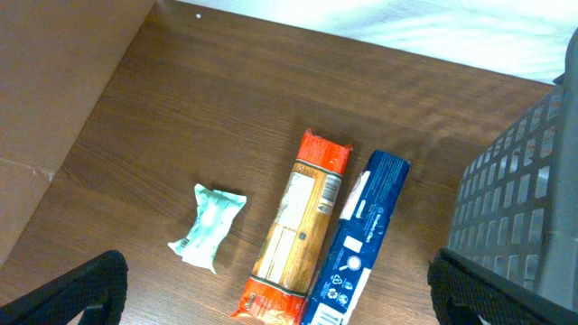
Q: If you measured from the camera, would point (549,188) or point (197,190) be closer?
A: point (549,188)
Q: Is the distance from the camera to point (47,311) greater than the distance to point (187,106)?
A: No
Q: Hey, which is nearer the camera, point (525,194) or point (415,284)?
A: point (525,194)
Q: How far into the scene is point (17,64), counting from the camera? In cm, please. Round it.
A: 42
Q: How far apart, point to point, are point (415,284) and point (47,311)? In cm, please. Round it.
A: 45
